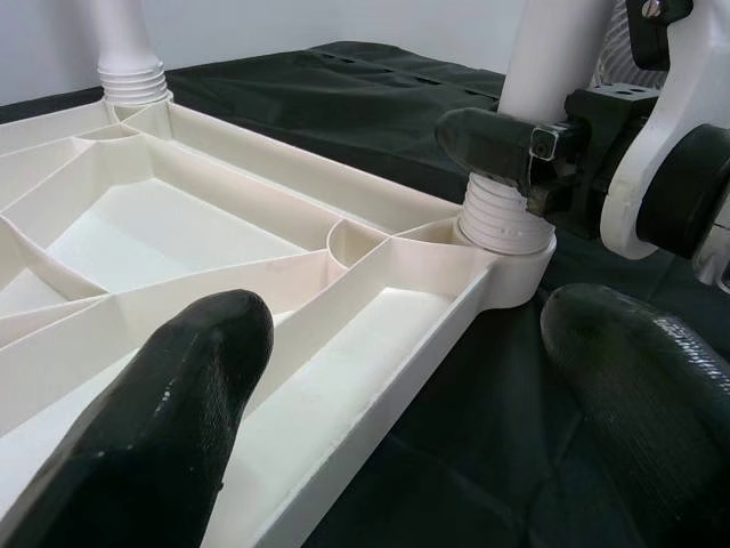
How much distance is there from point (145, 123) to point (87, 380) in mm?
236

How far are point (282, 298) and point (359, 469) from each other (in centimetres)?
9.8

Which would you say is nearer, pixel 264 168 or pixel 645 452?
pixel 645 452

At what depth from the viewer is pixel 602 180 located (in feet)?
0.574

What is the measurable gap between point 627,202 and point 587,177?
0.79 inches

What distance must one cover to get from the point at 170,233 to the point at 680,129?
0.265 m

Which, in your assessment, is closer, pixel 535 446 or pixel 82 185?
pixel 535 446

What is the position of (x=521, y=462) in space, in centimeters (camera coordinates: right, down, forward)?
(5.7, 7.2, 17.5)

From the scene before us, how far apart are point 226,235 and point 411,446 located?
176mm

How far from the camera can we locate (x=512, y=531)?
156mm

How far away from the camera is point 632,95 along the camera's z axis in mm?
173

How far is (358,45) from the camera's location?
0.810 meters

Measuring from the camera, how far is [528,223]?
225 millimetres

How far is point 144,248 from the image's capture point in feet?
0.903

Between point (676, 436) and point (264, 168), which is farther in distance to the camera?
point (264, 168)

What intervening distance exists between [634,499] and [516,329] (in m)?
0.162

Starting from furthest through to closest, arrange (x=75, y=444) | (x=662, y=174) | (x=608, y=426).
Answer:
(x=662, y=174) > (x=608, y=426) > (x=75, y=444)

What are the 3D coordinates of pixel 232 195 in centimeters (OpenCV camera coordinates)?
(-9.1, -5.0, 30.9)

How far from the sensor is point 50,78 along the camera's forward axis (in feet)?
1.519

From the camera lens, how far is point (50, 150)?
1.042 feet

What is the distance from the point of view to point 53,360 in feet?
0.568

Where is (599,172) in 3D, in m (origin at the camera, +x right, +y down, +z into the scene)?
(0.087, -0.037, 0.176)

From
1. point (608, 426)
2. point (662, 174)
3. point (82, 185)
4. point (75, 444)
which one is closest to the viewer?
point (75, 444)
